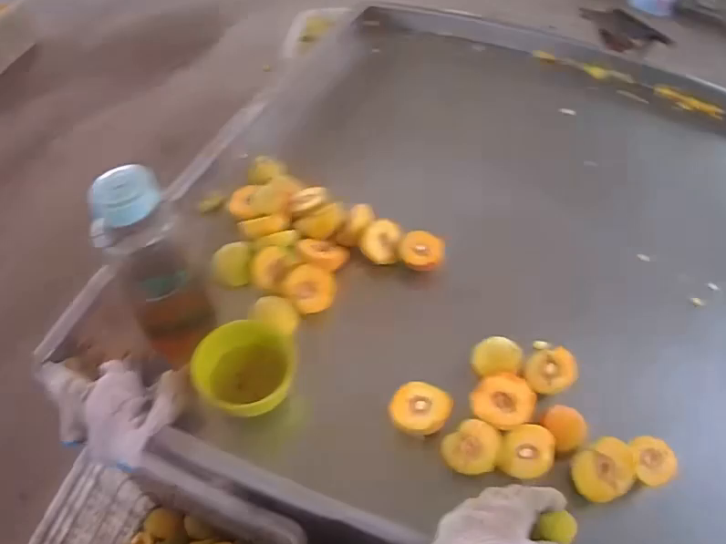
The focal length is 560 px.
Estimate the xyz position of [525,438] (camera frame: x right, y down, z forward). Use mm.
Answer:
(177, 177, 567)

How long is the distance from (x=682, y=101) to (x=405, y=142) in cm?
66.9

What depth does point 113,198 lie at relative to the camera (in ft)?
1.69

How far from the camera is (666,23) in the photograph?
204.7cm

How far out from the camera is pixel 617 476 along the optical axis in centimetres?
52.6

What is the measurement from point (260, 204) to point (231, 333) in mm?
246

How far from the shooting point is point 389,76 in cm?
107.9

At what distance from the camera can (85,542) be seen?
2.382ft

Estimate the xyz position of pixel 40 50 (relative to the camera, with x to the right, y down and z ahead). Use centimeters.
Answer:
(-150.7, -108.0, 219.0)

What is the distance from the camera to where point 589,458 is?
552 mm

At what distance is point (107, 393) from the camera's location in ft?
1.82

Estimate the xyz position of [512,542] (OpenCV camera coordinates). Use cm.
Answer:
(13.3, 23.1, 43.1)

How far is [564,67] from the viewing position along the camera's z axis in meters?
1.10

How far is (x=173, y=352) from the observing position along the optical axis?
0.69 meters
